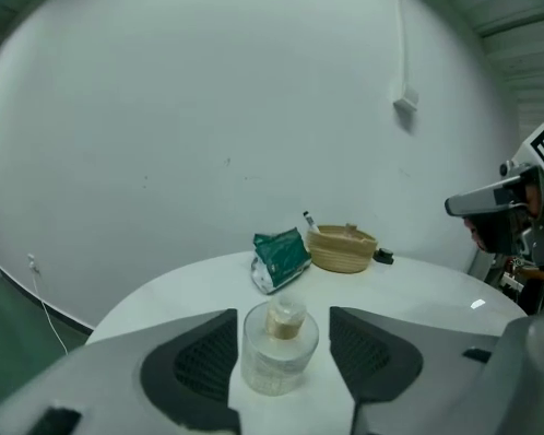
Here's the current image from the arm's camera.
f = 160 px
I need to know if the spot at pixel (x=268, y=157) is closer than 87 cm to the camera. Yes or no?
yes
Is it the case that the spot at pixel (x=420, y=250) lies farther from the camera than the spot at pixel (x=270, y=162)? Yes or no?
yes
Range to the spot at pixel (x=189, y=118)?
~39.6 cm
Where along the depth axis is the spot at pixel (x=347, y=226), counting from the camera?
~41.4 cm
Estimate the distance that separates the spot at pixel (x=347, y=226) and the spot at pixel (x=382, y=116).
~39.5 cm
